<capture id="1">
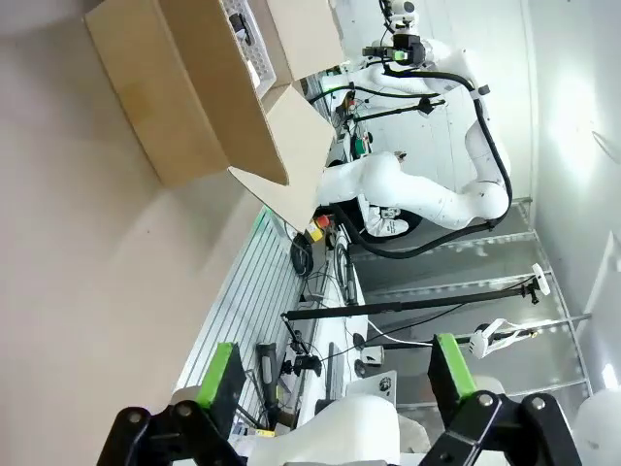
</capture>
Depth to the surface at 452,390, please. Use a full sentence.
The depth of the surface at 452,390 is 10.7 centimetres.
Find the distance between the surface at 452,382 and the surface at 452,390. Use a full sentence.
The distance from the surface at 452,382 to the surface at 452,390 is 0.3 centimetres.
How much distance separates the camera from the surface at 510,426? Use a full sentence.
The surface at 510,426 has a depth from the camera of 8.5 centimetres.
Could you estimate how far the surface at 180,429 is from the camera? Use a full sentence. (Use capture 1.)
Seen from the camera, the surface at 180,429 lies at a depth of 9.2 centimetres.
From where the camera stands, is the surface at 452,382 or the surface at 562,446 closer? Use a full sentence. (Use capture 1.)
Comparing how far the surface at 452,382 and the surface at 562,446 are from the camera, the nearer is the surface at 562,446.
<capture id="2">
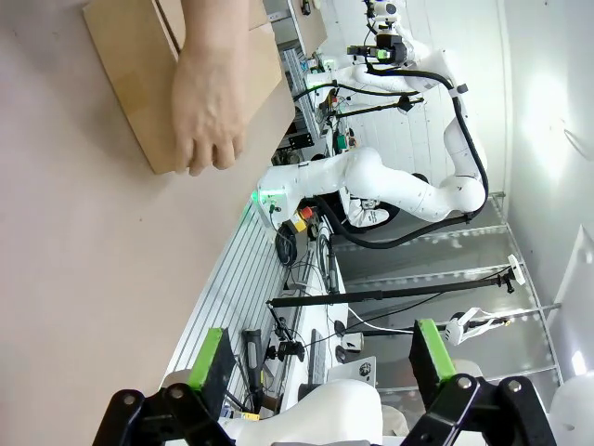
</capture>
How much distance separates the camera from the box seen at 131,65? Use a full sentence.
Relative to the camera, the box seen at 131,65 sits at a depth of 36.2 centimetres.
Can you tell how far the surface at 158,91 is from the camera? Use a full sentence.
In camera coordinates, the surface at 158,91 has a depth of 38.2 centimetres.
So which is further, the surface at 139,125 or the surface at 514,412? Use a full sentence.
Of the surface at 139,125 and the surface at 514,412, the one with the larger depth is the surface at 139,125.
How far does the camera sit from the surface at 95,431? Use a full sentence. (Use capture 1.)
From where the picture was taken, the surface at 95,431 is about 30.6 centimetres away.
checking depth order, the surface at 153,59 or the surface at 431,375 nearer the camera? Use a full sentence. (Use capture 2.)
In the comparison between the surface at 153,59 and the surface at 431,375, the closer to the camera is the surface at 431,375.
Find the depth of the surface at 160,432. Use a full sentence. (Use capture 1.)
The distance between the camera and the surface at 160,432 comes out to 9.3 centimetres.
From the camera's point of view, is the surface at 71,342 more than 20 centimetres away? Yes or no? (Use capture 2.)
yes
